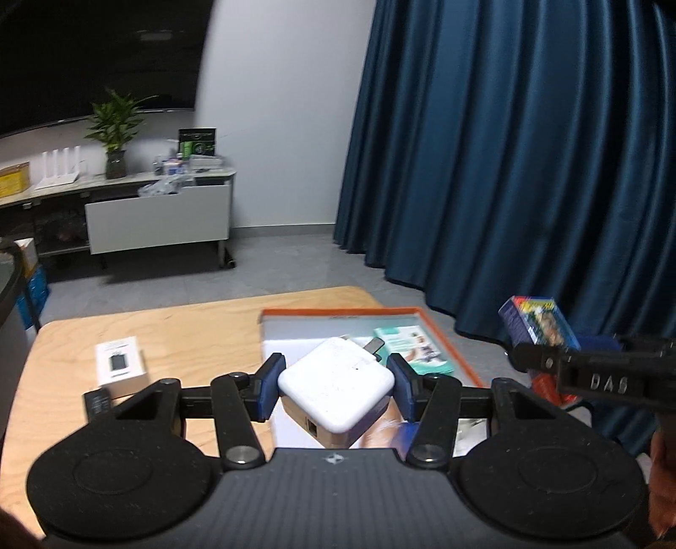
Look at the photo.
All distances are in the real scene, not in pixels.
Input: Please estimate how far the point at <571, 482> lies from the point at <228, 210>.
Output: Taking depth into account, the point at <571, 482> and the point at <228, 210> are 127 cm apart.
Input: which one is more distant the point at <571, 482> or the point at <317, 288>
Output: Ranking the point at <571, 482> and the point at <317, 288> by depth, the farther comes out as the point at <317, 288>.
Input: Depth-wise, the point at <331, 148> or the point at <228, 210>: which comes first?
Output: The point at <331, 148> and the point at <228, 210> differ in depth, and the closer of them is the point at <228, 210>.
